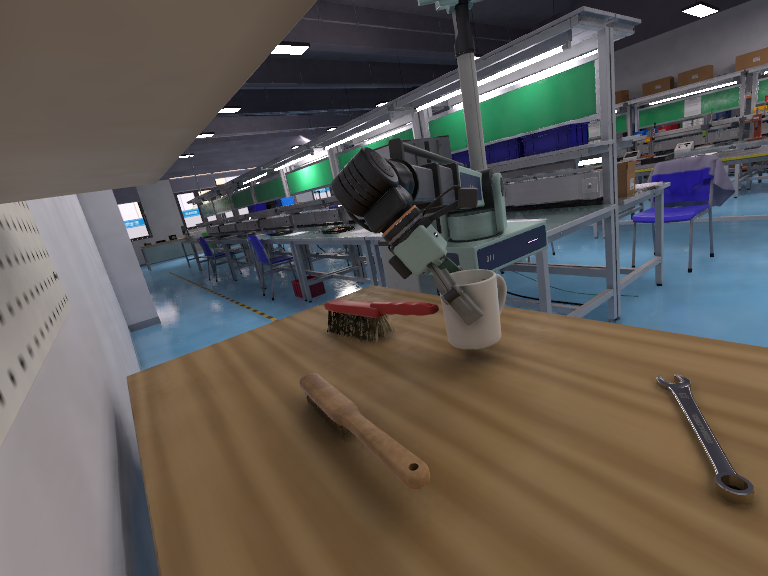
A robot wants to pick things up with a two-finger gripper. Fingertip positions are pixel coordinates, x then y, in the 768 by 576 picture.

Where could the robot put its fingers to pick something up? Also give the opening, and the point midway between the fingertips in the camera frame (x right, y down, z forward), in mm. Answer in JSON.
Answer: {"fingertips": [[325, 446], [377, 423]], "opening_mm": 62, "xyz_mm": [-35, 163, 414]}

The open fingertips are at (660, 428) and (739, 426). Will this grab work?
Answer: Yes

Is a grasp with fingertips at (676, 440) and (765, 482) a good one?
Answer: No

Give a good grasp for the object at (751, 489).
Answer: [[659, 427], [743, 432]]

